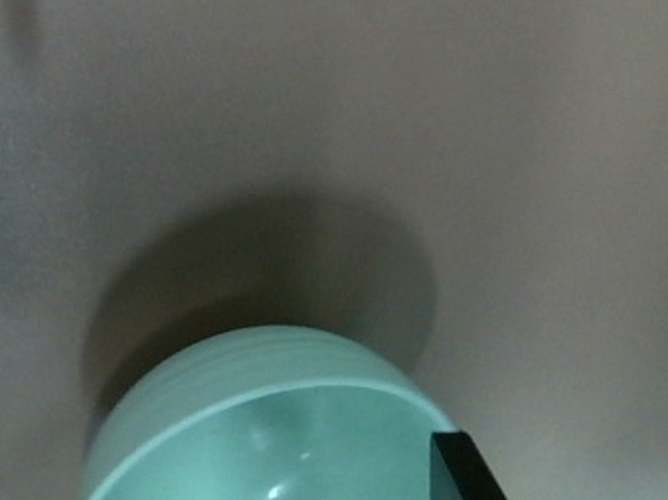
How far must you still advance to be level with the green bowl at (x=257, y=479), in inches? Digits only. 4.7
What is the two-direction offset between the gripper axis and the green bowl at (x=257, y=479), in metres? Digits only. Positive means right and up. +0.011, -0.075
